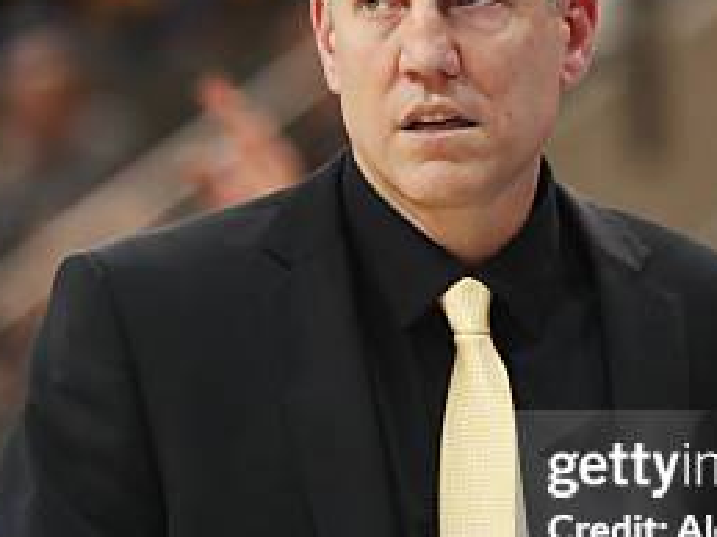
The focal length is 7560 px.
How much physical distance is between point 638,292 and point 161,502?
1.84ft

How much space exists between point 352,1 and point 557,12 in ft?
0.68

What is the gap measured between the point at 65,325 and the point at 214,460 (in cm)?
19

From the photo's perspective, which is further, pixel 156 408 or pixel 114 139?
pixel 114 139

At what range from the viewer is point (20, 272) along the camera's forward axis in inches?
819

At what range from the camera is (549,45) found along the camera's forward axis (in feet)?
22.1

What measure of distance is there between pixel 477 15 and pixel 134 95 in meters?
15.4

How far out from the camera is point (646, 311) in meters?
6.94

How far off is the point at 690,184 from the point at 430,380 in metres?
13.1

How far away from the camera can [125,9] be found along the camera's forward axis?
24.1 metres

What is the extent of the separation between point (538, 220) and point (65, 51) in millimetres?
16195

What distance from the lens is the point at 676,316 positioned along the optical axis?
6.97 metres

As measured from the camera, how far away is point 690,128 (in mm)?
20642

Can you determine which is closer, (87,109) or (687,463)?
(687,463)

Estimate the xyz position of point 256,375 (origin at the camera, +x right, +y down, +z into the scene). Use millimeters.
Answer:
(-92, 95, 6765)

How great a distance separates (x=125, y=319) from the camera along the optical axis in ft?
22.1

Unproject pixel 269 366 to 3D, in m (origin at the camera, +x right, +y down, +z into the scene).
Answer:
(-0.08, 0.09, 6.77)

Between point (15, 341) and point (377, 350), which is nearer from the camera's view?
point (377, 350)

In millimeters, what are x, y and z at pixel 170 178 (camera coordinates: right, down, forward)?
(-452, -216, 18142)

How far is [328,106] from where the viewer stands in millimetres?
15291

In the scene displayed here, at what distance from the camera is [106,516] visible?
6.59 metres
